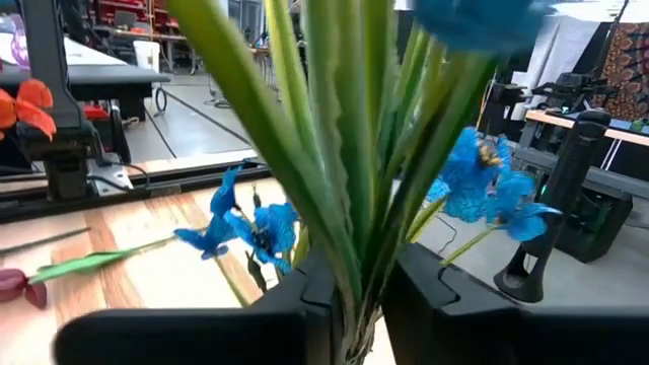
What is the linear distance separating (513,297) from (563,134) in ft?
4.85

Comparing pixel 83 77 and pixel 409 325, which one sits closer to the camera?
pixel 409 325

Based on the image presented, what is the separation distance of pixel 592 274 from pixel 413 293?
2.64m

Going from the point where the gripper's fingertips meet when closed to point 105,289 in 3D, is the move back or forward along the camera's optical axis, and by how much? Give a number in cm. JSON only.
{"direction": "forward", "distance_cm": 28.4}

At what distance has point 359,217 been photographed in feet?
0.24

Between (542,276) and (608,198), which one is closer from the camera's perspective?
(542,276)

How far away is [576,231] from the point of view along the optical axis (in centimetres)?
221.7

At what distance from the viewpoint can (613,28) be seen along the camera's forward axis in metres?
2.87

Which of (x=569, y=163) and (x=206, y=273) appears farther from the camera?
(x=569, y=163)

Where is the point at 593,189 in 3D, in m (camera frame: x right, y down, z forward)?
(1.740, 0.039, 2.151)

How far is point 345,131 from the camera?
2.67 inches

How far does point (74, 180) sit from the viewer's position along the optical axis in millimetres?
532

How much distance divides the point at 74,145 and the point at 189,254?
249 mm

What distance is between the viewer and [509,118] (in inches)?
114.57

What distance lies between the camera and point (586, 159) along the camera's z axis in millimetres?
1470

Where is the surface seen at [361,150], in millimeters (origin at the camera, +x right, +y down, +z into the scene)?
(7, -7, 70)

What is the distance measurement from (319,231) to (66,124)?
1.873 feet

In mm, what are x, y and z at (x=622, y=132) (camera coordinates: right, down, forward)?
(1860, -325, 2075)

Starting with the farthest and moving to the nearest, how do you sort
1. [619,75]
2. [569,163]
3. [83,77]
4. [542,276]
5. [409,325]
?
[619,75], [542,276], [569,163], [83,77], [409,325]

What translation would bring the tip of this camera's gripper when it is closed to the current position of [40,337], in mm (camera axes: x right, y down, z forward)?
(-303, 136, 218)

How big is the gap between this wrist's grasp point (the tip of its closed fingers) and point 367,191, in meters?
0.04

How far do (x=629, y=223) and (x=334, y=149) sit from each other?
3.63m

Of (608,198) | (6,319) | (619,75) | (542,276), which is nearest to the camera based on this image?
(6,319)

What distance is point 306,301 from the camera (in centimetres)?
6.0

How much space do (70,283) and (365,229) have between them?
46.8 cm

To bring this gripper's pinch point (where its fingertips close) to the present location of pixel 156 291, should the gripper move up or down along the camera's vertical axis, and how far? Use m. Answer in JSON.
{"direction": "down", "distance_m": 0.115}

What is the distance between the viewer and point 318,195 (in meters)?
0.07
